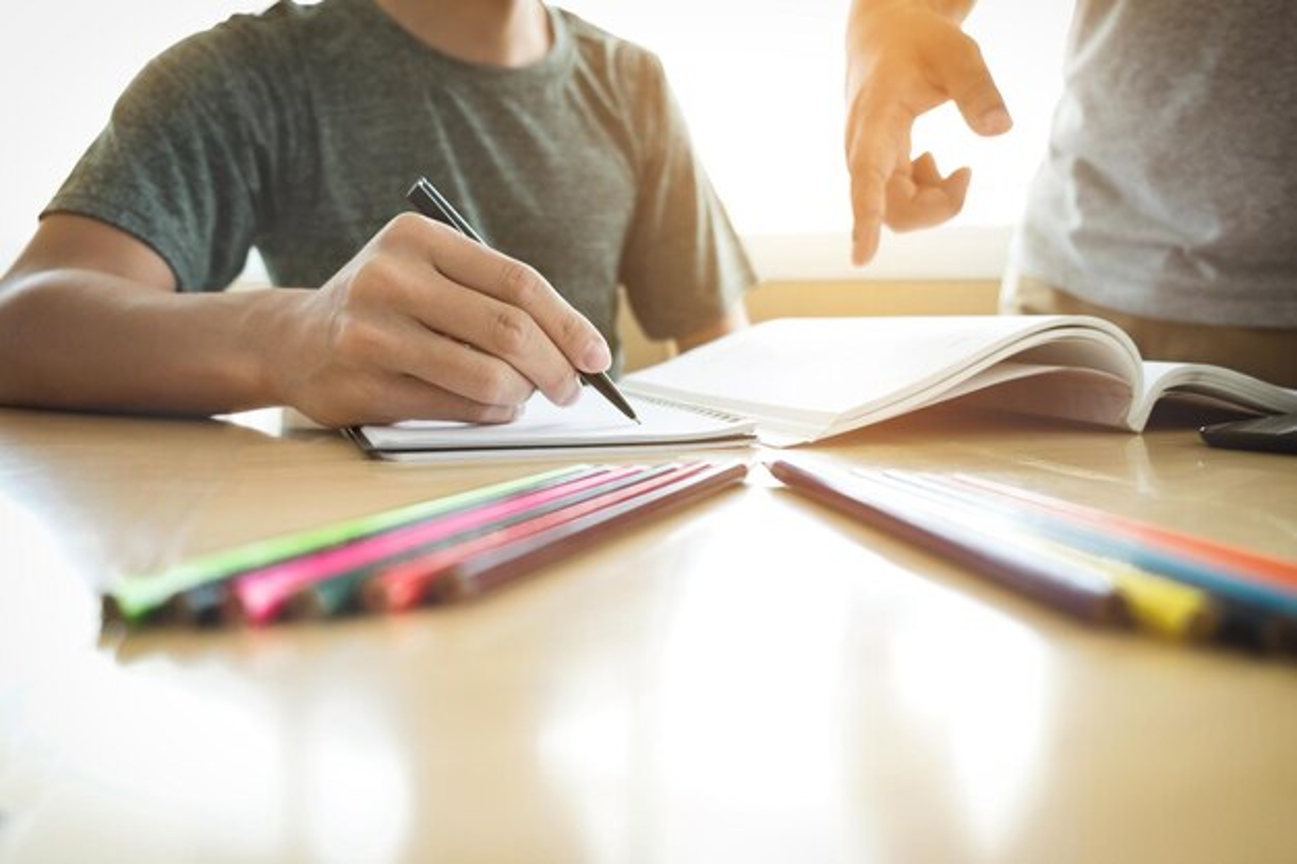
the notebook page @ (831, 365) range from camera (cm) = 70
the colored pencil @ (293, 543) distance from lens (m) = 0.34
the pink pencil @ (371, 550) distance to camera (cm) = 34
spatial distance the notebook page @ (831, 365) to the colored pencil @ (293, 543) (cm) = 41
